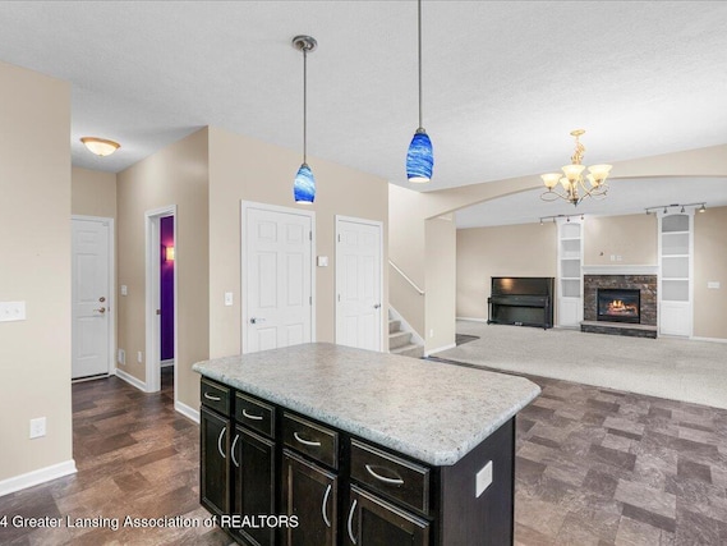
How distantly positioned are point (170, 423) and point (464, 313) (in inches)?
344

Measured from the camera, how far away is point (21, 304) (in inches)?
101

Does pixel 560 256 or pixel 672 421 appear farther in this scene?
pixel 560 256

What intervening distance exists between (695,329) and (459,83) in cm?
823

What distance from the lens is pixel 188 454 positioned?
3.00 meters

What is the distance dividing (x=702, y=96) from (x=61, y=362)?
5087 millimetres

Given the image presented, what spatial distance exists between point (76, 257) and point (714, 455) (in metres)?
6.80

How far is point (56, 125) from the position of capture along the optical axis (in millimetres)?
2729

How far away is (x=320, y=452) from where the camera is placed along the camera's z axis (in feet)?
4.86

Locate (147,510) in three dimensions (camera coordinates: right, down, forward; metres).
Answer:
(-1.29, 1.42, 2.31)

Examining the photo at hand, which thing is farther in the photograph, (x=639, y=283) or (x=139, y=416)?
(x=639, y=283)

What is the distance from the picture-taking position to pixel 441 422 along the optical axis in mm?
1300

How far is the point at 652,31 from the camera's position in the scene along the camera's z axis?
6.69ft

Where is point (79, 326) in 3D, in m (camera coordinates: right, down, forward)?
(-3.56, 0.68, 4.89)

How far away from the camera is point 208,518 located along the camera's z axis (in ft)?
7.29

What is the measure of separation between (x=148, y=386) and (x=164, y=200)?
2168 millimetres

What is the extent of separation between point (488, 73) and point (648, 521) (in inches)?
115

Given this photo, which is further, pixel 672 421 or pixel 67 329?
pixel 672 421

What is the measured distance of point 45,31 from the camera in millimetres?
2189

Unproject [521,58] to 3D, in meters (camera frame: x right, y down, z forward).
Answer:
(1.01, -1.36, 2.34)

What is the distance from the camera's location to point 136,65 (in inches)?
99.4

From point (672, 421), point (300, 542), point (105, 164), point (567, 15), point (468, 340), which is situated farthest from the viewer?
point (468, 340)

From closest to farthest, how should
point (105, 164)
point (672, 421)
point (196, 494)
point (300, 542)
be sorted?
point (300, 542), point (196, 494), point (672, 421), point (105, 164)
